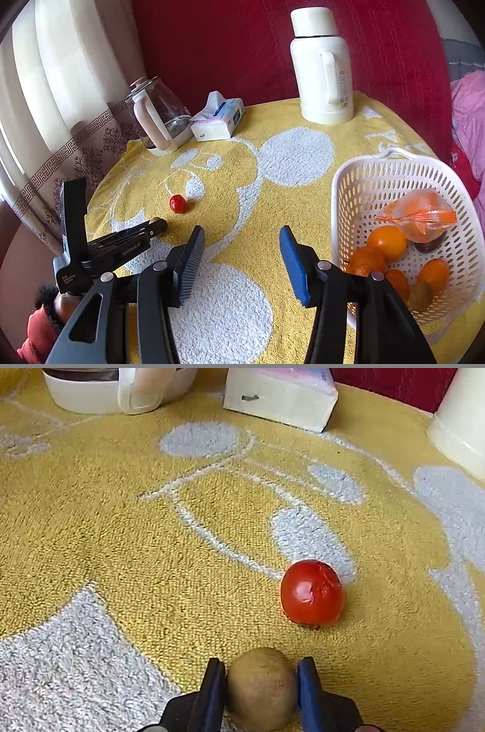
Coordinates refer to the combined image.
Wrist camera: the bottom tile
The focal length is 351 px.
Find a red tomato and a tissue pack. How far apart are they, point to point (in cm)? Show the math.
Red tomato: at (313, 593), depth ≈ 14.2 cm
Tissue pack: at (278, 374), depth ≈ 25.2 cm
Difference in the image plane ≈ 17.3 cm
Depth difference = 25.2 - 14.2 = 11.0 cm
Distance = √(difference in the image plane² + depth difference²) = √(17.3² + 11.0²) = 20.5 cm
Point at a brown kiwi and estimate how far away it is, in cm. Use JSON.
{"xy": [262, 693], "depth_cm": 10.9}
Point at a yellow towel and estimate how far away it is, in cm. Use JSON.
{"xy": [36, 556], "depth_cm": 14.1}
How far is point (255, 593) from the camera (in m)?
0.161
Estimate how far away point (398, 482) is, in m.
0.259
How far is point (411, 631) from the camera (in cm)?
16.7
